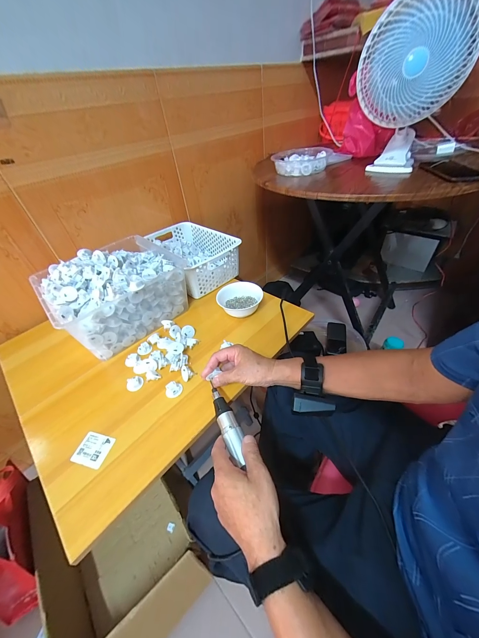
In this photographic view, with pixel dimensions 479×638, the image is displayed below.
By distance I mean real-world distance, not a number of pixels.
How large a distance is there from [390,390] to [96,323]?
543 mm

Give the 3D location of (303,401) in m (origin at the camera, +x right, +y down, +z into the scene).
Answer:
(0.106, 0.136, 0.400)

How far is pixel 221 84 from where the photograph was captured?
0.679 metres

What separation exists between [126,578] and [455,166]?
138.9 cm

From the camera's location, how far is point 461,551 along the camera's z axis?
0.218 meters

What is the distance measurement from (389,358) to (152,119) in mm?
795

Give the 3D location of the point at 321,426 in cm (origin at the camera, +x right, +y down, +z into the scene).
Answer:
(16.0, 21.1, 47.5)

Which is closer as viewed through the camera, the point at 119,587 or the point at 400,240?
the point at 119,587

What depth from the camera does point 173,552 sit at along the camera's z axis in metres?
0.649

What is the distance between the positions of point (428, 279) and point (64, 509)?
5.161 ft

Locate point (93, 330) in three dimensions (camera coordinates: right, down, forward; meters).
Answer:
(-0.299, 0.024, 0.497)

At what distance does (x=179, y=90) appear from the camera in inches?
25.58

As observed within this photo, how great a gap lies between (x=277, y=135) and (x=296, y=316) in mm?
752

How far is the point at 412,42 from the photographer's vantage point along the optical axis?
0.469m

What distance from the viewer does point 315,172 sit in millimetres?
701

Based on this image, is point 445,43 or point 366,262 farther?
point 366,262

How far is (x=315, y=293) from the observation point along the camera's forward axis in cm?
134.9

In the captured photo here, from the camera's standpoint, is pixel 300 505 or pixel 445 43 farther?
pixel 445 43

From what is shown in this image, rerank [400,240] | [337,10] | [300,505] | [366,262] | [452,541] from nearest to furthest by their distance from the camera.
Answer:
[452,541], [300,505], [337,10], [400,240], [366,262]

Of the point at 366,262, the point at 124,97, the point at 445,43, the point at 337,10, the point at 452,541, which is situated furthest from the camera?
the point at 366,262

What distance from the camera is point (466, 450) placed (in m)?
0.264

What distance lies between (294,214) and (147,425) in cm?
110.9

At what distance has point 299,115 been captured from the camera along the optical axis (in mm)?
926
